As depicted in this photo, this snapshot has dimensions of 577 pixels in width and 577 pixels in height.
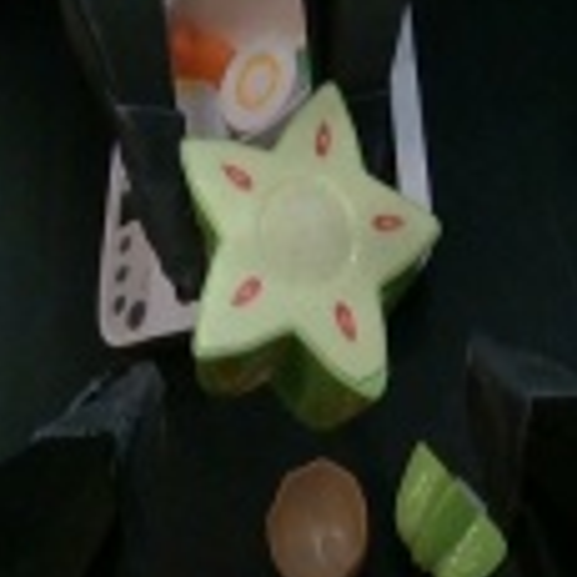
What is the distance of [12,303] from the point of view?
49.0 cm

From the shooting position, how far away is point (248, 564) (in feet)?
1.23

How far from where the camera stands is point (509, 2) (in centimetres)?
48.8

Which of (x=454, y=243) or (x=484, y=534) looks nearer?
(x=484, y=534)

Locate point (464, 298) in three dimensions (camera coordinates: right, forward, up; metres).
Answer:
(0.090, 0.405, -0.004)

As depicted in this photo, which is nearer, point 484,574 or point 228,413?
point 484,574

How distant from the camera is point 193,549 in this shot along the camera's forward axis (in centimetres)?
38.5

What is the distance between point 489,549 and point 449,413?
0.238 ft

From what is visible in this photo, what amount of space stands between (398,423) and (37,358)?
0.22m

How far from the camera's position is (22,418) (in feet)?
1.47

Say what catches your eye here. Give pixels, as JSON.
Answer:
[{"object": "fruit", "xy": [303, 258]}]

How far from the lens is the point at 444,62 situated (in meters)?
0.48

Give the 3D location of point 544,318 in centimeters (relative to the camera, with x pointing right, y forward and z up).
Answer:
(12.6, 38.9, -1.1)

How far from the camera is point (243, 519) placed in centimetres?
38.4

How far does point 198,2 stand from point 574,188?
0.23 meters

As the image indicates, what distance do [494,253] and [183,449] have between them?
0.588ft

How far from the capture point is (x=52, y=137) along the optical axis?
0.55 meters
